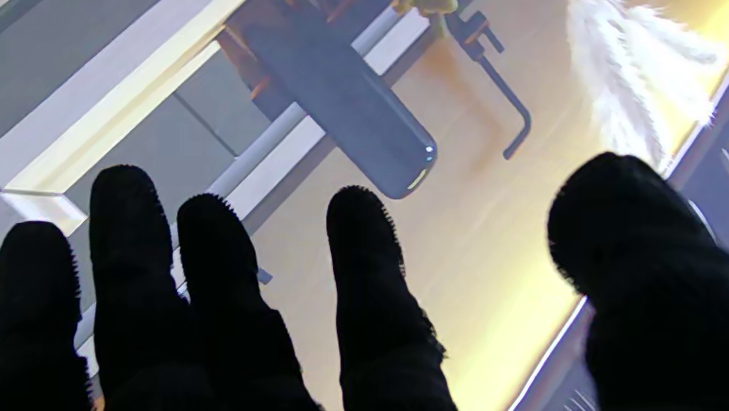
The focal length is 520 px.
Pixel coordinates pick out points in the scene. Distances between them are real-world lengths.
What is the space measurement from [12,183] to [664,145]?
745mm

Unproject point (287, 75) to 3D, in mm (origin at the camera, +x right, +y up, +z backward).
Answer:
(-77, 128, -499)

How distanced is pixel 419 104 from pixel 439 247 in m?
0.152

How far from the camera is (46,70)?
0.410 meters

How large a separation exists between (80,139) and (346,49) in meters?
0.273

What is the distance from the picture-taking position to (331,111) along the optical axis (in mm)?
517

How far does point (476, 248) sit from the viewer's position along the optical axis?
0.584 meters

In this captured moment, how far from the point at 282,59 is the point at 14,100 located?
0.247 meters

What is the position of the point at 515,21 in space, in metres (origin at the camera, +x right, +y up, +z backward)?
(0.169, 0.211, -0.622)

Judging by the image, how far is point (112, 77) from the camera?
0.432m

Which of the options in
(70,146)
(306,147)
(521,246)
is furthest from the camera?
(521,246)

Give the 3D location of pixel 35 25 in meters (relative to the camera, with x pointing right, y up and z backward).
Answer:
(-0.288, 0.158, -0.408)

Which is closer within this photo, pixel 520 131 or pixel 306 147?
pixel 306 147

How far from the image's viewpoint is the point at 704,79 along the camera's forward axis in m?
0.759

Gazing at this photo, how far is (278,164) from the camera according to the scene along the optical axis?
19.38 inches

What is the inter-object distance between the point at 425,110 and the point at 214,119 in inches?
8.89

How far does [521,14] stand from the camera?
2.056 ft

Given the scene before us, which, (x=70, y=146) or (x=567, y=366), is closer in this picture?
(x=70, y=146)

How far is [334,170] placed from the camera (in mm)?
516

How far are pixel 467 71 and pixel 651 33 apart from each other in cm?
29.0

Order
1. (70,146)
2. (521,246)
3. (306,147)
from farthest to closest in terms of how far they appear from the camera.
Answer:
(521,246) > (306,147) > (70,146)

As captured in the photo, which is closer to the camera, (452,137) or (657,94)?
(452,137)

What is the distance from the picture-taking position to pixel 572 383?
24.97 inches
